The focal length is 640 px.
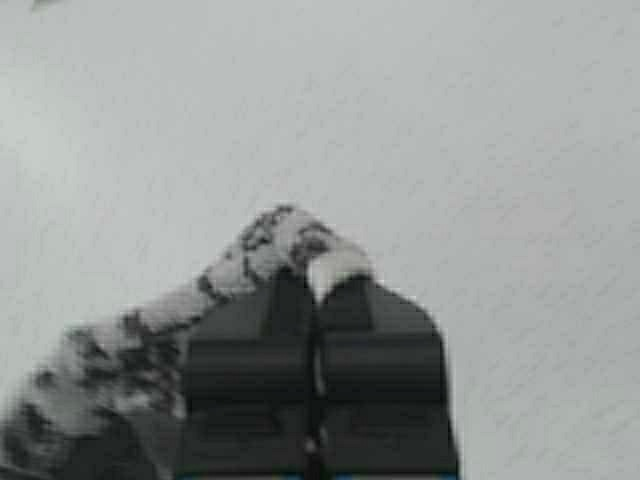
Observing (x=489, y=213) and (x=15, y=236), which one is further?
(x=15, y=236)

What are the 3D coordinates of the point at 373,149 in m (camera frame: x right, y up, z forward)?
(0.015, 0.046, 0.379)

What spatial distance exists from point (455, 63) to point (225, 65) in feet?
0.585

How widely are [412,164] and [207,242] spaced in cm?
12.8

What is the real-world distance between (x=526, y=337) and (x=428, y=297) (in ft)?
0.166

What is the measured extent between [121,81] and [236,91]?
0.119 meters

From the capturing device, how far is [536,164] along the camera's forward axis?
13.20 inches

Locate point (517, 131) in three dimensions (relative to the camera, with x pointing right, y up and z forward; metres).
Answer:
(0.093, 0.053, 0.352)

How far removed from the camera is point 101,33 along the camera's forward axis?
571 millimetres

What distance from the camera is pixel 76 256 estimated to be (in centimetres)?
40.8

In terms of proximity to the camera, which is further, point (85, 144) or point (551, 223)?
point (85, 144)

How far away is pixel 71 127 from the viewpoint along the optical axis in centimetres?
49.7

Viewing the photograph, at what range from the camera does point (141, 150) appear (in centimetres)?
45.0

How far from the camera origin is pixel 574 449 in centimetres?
25.0

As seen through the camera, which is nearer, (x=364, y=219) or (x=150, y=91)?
(x=364, y=219)

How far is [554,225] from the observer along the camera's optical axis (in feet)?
1.020

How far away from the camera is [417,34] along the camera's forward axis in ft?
1.406

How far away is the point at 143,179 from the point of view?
1.416ft

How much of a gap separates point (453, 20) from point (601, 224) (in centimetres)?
19.0

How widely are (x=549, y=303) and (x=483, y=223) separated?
0.056 m

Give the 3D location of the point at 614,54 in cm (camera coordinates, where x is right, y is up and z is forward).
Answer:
(15.1, 9.8, 36.3)
